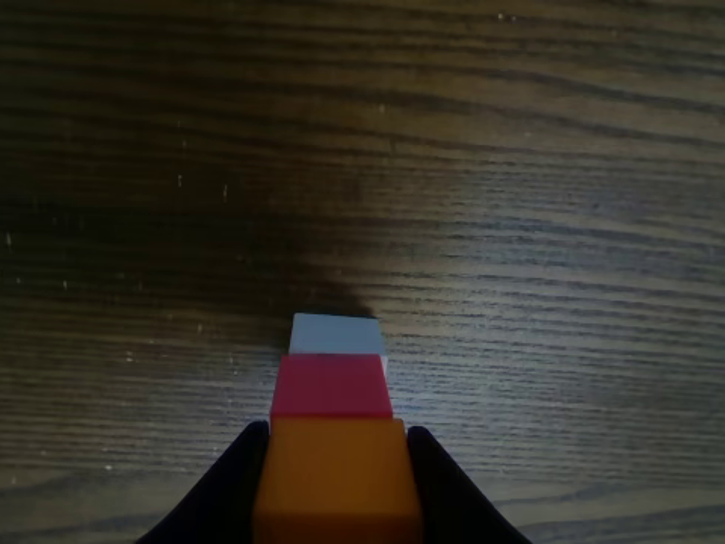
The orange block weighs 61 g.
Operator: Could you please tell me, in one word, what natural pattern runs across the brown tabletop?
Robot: Grain
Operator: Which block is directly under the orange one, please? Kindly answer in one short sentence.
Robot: The red block is directly under the orange block.
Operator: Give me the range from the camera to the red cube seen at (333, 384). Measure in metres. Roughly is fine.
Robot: Around 0.11 meters
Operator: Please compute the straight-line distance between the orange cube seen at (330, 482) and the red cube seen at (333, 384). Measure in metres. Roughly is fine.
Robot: Around 0.03 meters
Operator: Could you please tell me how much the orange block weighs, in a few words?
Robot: It weighs 61 g.
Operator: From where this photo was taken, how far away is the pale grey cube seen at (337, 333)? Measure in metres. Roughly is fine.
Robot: Around 0.14 meters
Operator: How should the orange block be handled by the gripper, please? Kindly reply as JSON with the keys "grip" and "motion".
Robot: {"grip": "hold it gently by two opposite sides", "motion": "move it slowly and straight up or down to avoid knocking the other blocks"}
